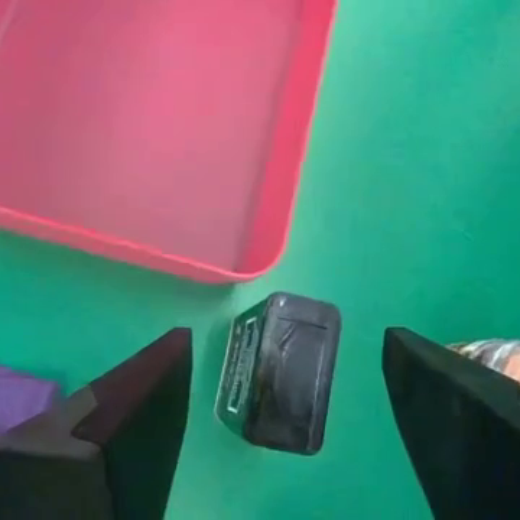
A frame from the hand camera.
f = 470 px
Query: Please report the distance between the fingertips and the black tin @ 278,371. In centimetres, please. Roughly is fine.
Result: 7
